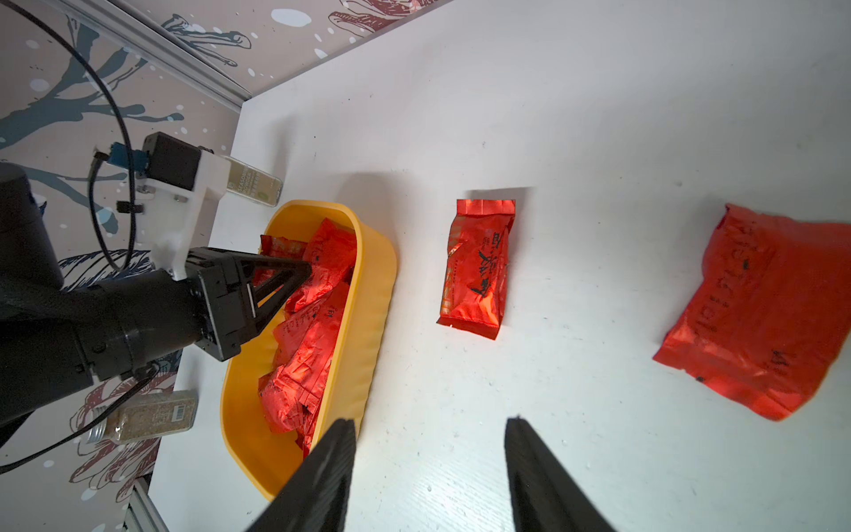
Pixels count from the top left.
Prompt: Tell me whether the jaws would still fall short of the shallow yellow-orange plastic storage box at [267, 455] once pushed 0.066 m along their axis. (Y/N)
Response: Y

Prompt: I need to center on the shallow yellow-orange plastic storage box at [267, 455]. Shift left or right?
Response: left

